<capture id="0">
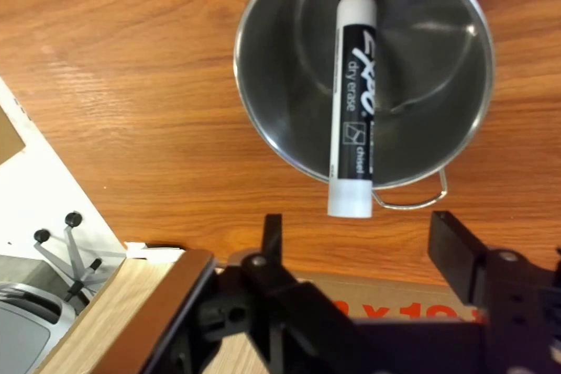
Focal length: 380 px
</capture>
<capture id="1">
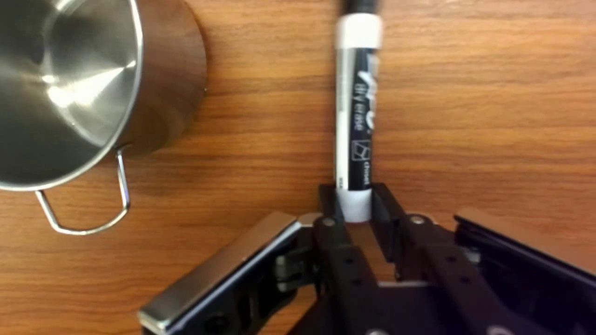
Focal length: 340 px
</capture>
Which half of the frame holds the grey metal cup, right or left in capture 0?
Right

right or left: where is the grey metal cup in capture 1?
Left

